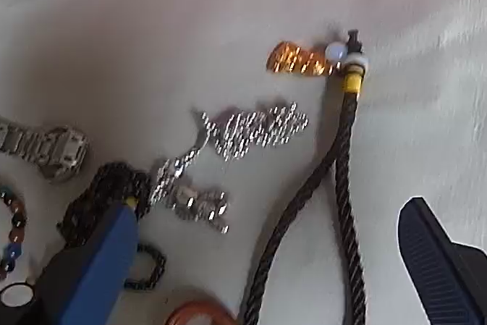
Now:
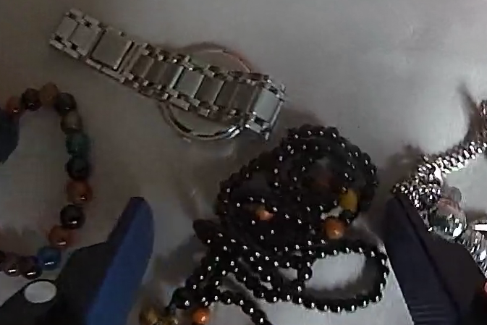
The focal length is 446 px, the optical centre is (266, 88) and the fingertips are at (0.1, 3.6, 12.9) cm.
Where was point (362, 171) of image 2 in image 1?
[138, 183]
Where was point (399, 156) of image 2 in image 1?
[152, 167]
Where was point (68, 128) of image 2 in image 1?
[2, 196]
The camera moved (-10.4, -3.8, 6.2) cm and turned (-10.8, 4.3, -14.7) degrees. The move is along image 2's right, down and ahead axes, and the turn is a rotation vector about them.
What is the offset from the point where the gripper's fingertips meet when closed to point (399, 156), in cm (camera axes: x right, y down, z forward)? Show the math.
Same point in image 1: (152, 167)
Lens distortion: small
Without the rotation = (152, 167) rotated by (10.8, -4.3, 14.7) degrees = (111, 48)
Disparity in x = 111 - 399 = -288 px
Pixels from centre = 111 - 266 = -155 px
Depth = (focal length * move right - pixels from centre * move ahead) / disparity = (446 * (-10.4) - (-155) * 6.2) / (-288) = (-4638.4 - (-961)) / (-288) = -3677.4 / (-288) = 12.8 cm
Right of the camera: about 4.0 cm
Down from the camera: about 2.0 cm
Offset = (right, down, depth) - fingertips = (4.0, 2.0, 12.8) - (0.1, 3.6, 12.9) = (3.9, -1.6, -0.1) cm
Between the fingers? maybe
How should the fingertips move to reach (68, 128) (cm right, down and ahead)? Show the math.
Same point in image 1: (2, 196)
Lens distortion: too large to triangulate
Depth by eye: about 13.6 cm
Right of the camera: about -6.5 cm
Down from the camera: about 1.3 cm
Offset = (right, down, depth) - fingertips = (-6.5, 1.3, 13.6) - (0.1, 3.6, 12.9) = (-6.6, -2.3, 0.7) cm
Between the fingers? no
